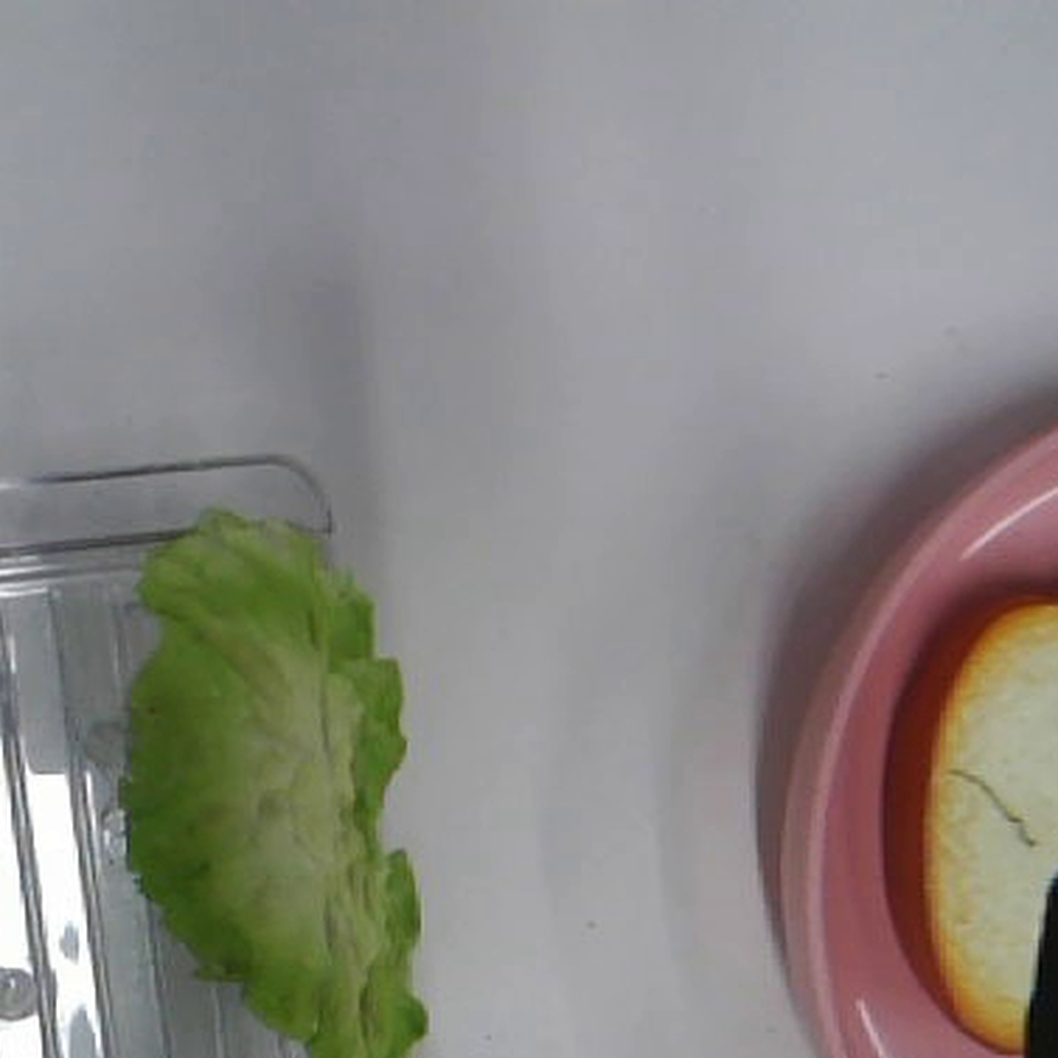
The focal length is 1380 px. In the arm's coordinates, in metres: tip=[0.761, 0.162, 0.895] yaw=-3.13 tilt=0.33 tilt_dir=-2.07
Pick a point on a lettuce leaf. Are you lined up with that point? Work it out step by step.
Lettuce leaf: pixel (262, 702)
Spot straight below the gripper: (383, 794)
Offset right in the picture ≈ -0.015 m
Offset up in the picture ≈ 0.005 m
Picture right, in the arm's axes = (cos(yaw), sin(yaw)) = (cos(-3.13), sin(-3.13)) = (-1.000, -0.012)
Picture up, in the arm's axes = (-sin(yaw), cos(yaw)) = (0.012, -1.000)
Move = offset right × picture right + offset up × picture up = -0.015 × (-1.000, -0.012) + 0.005 × (0.012, -1.000) = (0.015, -0.005) m
New position = tip + move = (0.761, 0.162) + (0.015, -0.005) = (0.776, 0.157) m
Distance to move = √(0.015² + (-0.005)²) = 0.016 m
Lined up (within 0.02 m)? 0.016 < 0.02, so yes
